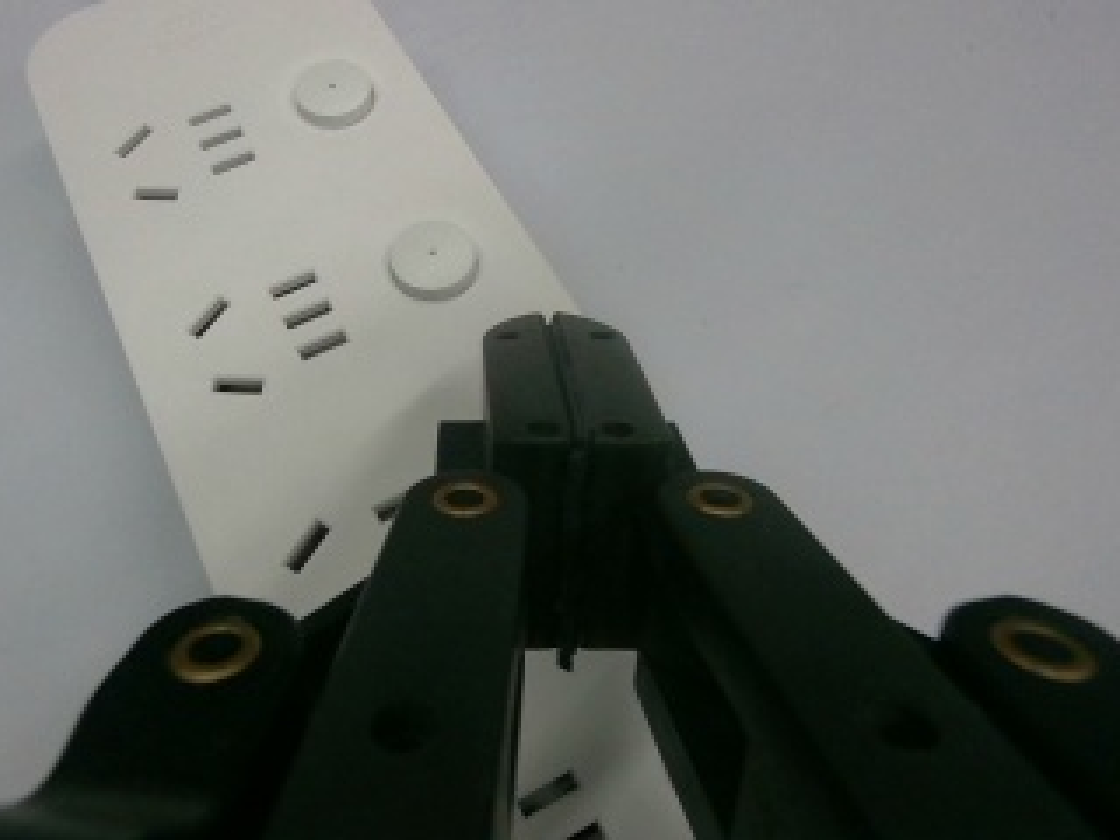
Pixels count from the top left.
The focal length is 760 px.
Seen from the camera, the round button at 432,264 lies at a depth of 12.5 centimeters.
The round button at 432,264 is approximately 1.4 centimeters in width.
